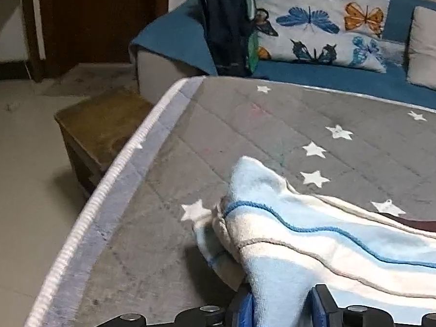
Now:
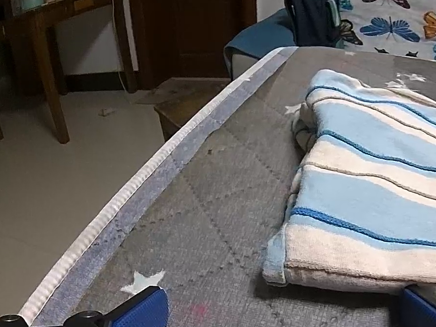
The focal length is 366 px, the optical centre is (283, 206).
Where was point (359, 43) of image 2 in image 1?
[274, 34]
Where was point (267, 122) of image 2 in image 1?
[160, 240]
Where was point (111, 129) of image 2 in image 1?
[16, 126]
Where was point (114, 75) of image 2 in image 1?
[21, 64]
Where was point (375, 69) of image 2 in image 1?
[292, 121]
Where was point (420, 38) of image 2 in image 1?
[340, 30]
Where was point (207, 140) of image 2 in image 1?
[92, 277]
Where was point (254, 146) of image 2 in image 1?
[147, 290]
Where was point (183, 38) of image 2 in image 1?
[92, 22]
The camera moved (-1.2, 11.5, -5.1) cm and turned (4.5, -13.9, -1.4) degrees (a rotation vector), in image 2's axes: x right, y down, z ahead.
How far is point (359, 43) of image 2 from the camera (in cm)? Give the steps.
In image 1: (274, 34)
Lens distortion: too large to triangulate
Estimated depth ~ 148.4 cm
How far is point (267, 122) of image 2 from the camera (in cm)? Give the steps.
In image 1: (160, 240)
Lens distortion: too large to triangulate
Estimated depth ~ 31.1 cm
